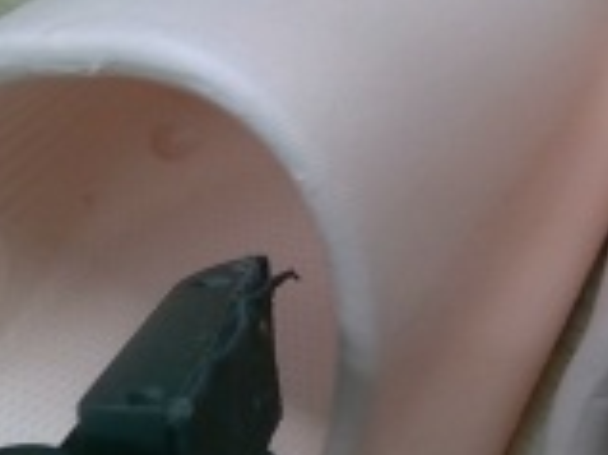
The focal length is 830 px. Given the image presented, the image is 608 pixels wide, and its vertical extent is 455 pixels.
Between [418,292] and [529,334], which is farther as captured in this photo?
[529,334]

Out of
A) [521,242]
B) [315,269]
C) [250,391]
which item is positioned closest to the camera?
[250,391]

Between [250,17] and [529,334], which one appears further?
[529,334]

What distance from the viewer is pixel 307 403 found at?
14.7 cm

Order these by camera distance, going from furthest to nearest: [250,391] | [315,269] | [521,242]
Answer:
1. [315,269]
2. [521,242]
3. [250,391]

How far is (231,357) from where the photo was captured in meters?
0.08

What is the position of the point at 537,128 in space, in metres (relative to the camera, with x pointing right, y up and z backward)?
(0.032, 0.014, -0.113)

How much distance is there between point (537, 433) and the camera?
0.436 ft

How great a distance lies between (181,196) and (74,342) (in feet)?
0.12

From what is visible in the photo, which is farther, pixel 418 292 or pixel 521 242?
pixel 521 242

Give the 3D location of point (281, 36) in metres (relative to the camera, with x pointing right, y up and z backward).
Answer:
(-0.002, 0.020, -0.091)

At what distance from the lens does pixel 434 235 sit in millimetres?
97

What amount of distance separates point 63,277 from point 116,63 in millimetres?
90

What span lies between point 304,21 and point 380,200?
0.02m

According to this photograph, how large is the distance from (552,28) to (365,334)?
59 millimetres

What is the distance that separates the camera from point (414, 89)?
11.0 centimetres

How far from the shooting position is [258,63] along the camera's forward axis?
8.7 cm

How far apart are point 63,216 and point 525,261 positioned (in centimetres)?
9.4

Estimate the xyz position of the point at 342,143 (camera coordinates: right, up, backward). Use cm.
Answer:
(0.4, 0.8, -8.5)

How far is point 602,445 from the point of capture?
0.08 metres

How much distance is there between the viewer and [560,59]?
11.9 cm

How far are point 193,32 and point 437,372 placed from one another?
4.8 cm

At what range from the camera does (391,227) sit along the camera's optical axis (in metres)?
0.09
